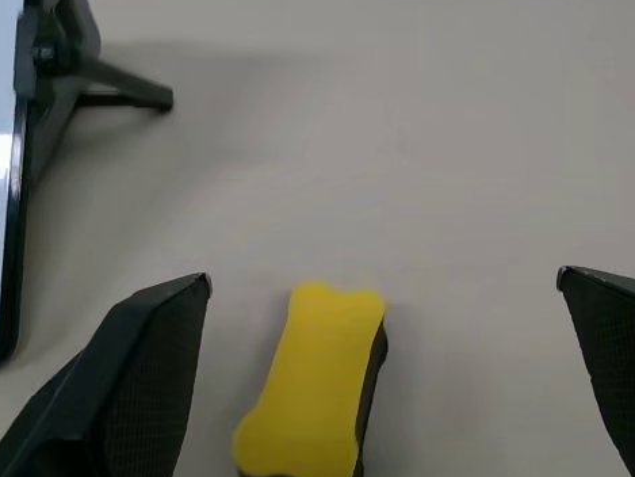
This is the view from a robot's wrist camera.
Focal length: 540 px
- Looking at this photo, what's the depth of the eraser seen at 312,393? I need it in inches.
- 6.0 in
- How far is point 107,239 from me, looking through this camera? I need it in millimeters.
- 213 mm
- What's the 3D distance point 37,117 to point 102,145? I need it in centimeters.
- 5.5 cm
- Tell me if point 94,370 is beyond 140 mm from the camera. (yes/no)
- no
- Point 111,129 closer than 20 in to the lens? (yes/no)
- yes
